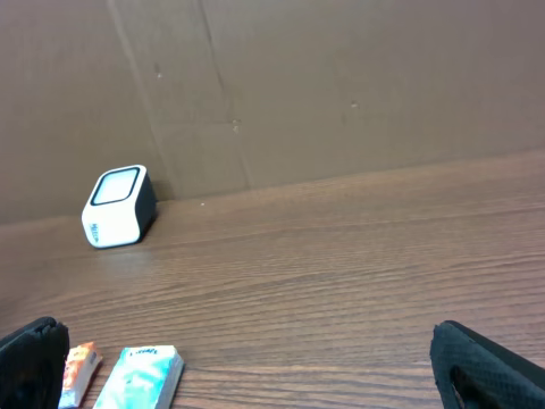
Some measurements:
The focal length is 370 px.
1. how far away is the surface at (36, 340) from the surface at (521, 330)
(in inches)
13.0 in
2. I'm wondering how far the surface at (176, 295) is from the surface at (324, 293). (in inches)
6.7 in
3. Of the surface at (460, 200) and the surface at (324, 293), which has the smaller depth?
The surface at (324, 293)
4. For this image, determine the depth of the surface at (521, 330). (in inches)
11.5 in
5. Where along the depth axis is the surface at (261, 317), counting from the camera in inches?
14.3 in
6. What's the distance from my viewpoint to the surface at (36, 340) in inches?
3.2 in
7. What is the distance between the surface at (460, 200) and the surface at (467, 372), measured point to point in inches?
17.4 in
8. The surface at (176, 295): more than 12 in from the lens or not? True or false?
True
